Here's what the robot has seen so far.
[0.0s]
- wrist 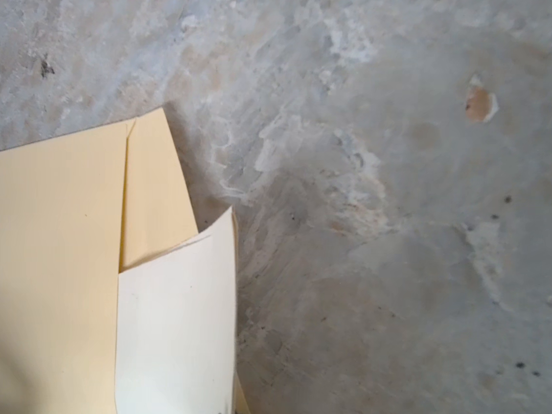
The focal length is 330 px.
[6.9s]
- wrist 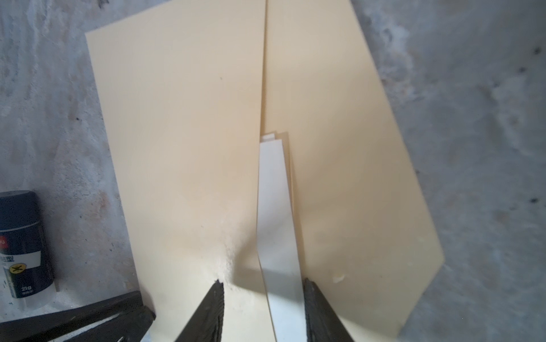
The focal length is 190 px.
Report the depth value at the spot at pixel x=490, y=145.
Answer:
about 0.065 metres
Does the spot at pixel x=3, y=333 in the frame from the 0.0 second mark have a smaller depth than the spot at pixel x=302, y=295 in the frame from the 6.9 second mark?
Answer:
nope
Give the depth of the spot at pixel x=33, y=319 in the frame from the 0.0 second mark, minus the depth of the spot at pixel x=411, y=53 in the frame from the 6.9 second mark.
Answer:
0.075 metres
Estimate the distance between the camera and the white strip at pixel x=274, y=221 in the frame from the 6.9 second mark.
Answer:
about 0.095 metres
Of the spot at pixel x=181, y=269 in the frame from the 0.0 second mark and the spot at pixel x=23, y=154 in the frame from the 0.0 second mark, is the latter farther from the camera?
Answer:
yep
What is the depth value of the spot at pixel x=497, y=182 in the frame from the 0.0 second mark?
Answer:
about 0.105 metres
